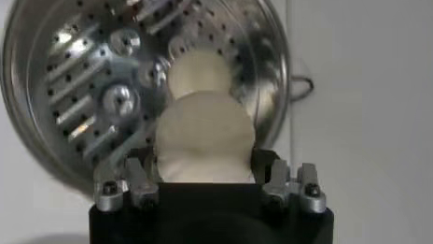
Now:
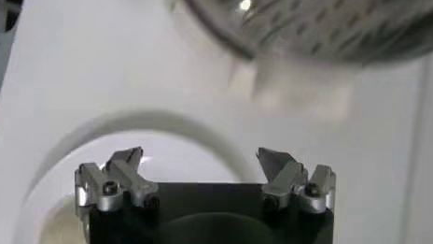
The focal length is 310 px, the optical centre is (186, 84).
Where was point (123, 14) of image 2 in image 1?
[12, 146]
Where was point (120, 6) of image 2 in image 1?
[9, 138]
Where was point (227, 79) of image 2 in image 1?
hidden
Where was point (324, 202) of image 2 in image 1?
on the gripper
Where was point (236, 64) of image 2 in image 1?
hidden
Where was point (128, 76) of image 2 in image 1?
[20, 205]
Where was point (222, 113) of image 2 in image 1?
hidden
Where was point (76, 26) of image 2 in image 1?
out of view
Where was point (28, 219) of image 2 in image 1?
out of view
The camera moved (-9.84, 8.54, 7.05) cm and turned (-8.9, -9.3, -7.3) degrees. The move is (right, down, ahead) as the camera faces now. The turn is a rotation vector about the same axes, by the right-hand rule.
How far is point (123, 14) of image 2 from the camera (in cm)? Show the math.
Match in image 1: (12, 146)
Lens distortion: small
Corrected for the turn = (12, 146) rotated by (8.9, 9.3, 7.3) degrees = (72, 77)
Parallax in y = 77 - 14 = 63 px
Pixels from centre = 77 - 84 = -7 px
Depth = (focal length * move down - pixels from centre * move ahead) / parallax = (310 * 8.54 - (-7) * 7.05) / 63 = (2647.4 - (-49.35)) / 63 = 2696.75 / 63 = 42.8 cm
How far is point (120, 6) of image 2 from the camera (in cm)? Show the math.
Match in image 1: (9, 138)
Lens distortion: small
Corrected for the turn = (9, 138) rotated by (8.9, 9.3, 7.3) degrees = (70, 69)
Parallax in y = 69 - 6 = 63 px
Pixels from centre = 69 - 84 = -15 px
Depth = (focal length * move down - pixels from centre * move ahead) / parallax = (310 * 8.54 - (-15) * 7.05) / 63 = (2647.4 - (-105.75)) / 63 = 2753.15 / 63 = 43.7 cm
